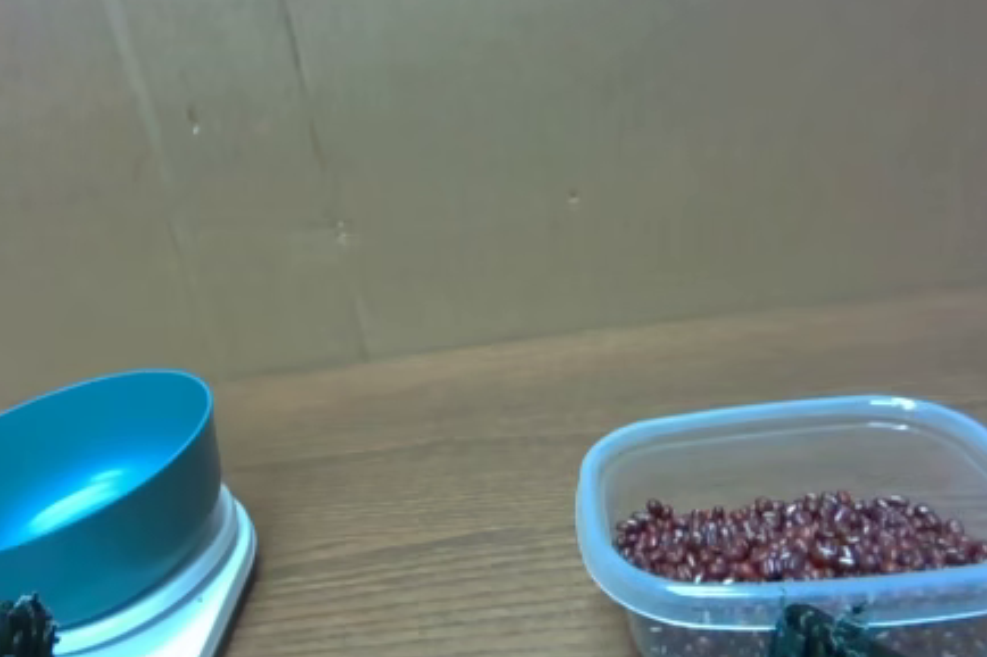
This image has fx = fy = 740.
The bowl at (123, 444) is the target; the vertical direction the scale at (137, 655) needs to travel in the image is up.
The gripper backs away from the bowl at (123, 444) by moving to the right.
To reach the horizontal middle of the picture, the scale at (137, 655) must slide right.
